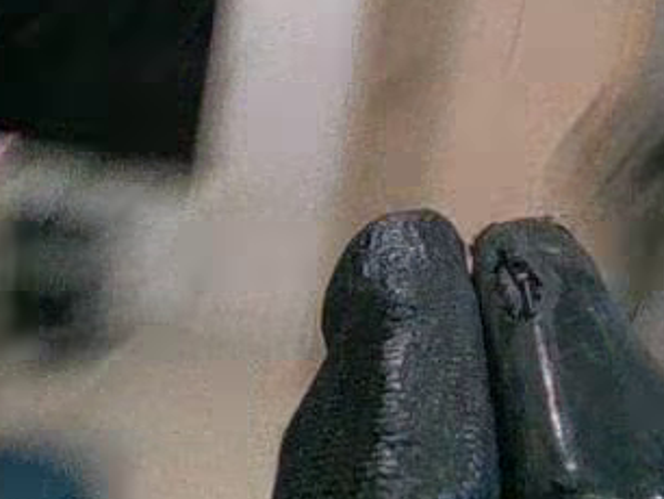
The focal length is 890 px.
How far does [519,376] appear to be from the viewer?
0.222ft

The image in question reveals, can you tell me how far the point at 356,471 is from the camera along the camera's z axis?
6.3 centimetres

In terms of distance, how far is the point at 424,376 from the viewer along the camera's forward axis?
2.67 inches

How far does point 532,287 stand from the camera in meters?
0.076

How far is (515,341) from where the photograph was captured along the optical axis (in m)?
0.071

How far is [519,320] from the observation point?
7.3 cm

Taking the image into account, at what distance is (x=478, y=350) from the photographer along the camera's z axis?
72mm

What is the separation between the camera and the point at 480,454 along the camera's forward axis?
0.063 meters

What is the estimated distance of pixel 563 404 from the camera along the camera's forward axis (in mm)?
64
